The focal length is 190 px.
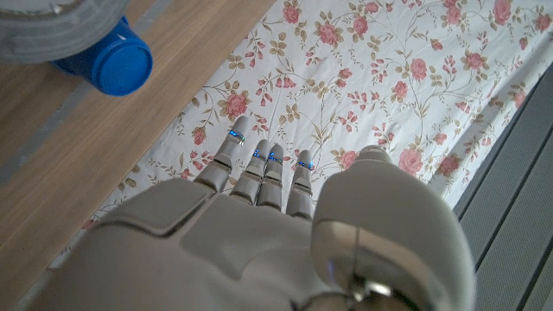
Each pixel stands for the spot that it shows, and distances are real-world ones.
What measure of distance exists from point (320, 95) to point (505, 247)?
1.339 m

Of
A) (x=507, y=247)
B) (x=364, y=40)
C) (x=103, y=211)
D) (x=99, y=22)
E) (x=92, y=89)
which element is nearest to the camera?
(x=99, y=22)

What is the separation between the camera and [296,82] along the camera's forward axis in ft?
1.811

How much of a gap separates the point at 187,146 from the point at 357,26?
58.9cm

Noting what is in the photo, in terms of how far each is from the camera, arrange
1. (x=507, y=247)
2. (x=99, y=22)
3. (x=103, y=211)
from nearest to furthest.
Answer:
(x=99, y=22) < (x=103, y=211) < (x=507, y=247)

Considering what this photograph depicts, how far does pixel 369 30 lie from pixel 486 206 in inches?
54.04

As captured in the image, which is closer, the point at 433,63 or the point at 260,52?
the point at 260,52

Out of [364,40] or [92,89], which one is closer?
[92,89]

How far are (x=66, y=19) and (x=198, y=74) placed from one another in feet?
1.081

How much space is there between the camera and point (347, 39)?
0.574 metres

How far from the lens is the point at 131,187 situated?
19.10 inches

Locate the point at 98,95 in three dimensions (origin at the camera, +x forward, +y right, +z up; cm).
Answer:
(25.1, -23.7, 8.1)

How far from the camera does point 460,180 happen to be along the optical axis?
639 millimetres

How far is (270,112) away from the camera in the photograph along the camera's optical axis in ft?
1.777

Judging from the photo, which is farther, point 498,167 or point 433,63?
point 498,167

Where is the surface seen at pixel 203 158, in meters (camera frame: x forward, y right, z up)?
(0.516, -0.205, 0.009)

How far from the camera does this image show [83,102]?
23.9cm

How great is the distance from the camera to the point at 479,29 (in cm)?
63.6

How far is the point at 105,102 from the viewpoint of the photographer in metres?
0.268

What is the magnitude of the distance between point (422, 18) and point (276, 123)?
0.566 meters

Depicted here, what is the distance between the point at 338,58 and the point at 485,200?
1.439 m

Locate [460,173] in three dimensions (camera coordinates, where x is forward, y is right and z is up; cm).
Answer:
(63.7, 59.7, -3.4)

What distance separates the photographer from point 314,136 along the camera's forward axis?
22.26 inches
